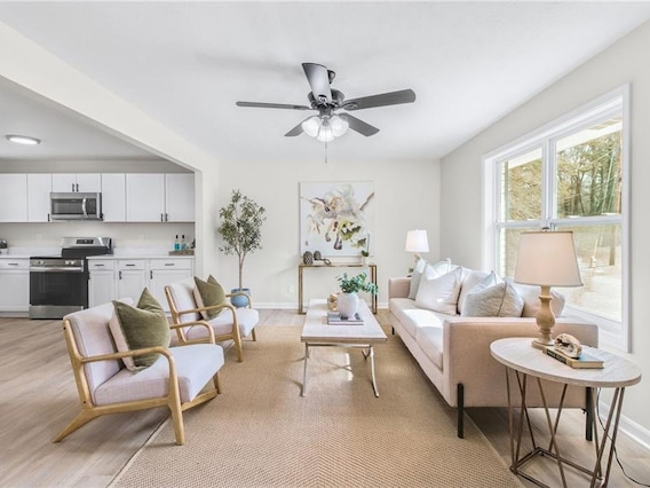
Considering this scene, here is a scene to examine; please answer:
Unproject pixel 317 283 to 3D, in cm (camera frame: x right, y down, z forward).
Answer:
(-13, 66, 536)

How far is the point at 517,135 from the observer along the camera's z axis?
3193mm

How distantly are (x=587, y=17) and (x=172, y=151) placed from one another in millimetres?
3905

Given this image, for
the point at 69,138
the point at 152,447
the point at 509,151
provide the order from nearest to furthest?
the point at 152,447 → the point at 509,151 → the point at 69,138

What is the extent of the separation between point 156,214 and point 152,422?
145 inches

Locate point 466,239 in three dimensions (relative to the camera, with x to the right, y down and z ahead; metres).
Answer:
(1.96, -0.06, 4.43)

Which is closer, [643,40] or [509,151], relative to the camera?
[643,40]

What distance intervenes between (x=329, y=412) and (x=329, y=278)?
10.4 ft

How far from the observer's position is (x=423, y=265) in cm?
399

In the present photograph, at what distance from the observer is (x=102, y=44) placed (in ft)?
6.77

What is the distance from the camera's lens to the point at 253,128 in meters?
3.71

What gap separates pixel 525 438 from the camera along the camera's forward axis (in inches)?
78.7

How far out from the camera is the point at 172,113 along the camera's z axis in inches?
128

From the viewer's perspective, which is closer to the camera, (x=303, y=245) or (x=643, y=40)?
(x=643, y=40)

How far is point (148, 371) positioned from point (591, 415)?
2.75 meters

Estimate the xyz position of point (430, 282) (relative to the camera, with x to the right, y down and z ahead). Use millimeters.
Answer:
(1157, 418, 3496)

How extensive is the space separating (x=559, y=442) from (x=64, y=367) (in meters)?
4.09

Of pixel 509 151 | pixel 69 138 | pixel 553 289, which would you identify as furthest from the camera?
pixel 69 138

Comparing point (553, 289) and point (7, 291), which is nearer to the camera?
point (553, 289)

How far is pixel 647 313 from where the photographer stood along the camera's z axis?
1920mm

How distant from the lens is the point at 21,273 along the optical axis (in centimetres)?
478

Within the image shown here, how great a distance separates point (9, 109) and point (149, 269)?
8.01 ft

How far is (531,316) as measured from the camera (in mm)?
2240
